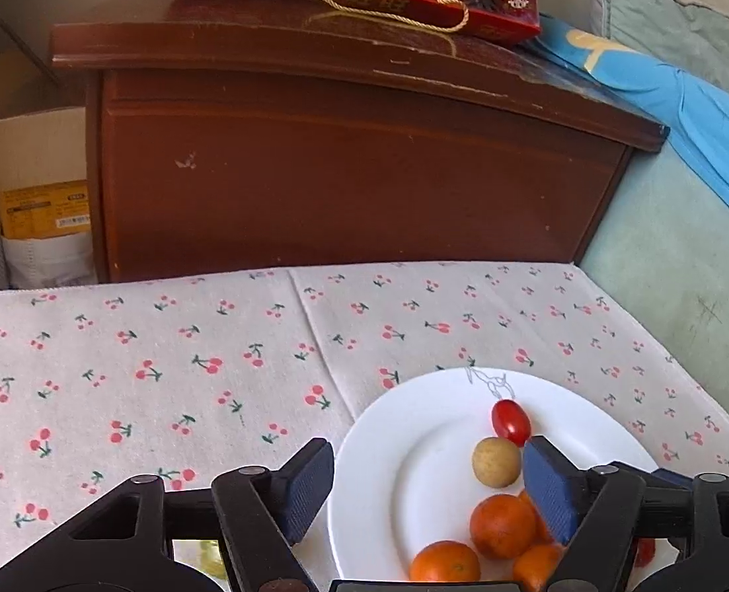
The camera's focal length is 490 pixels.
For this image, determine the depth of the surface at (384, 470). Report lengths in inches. 9.1 in, roughly.
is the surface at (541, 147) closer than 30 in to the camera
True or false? True
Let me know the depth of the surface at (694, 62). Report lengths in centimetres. Close to 55.2 cm.
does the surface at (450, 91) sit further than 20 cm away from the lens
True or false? True
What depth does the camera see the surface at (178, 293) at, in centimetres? Around 31.2 cm.
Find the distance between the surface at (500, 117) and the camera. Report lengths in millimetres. Close to 348 mm.
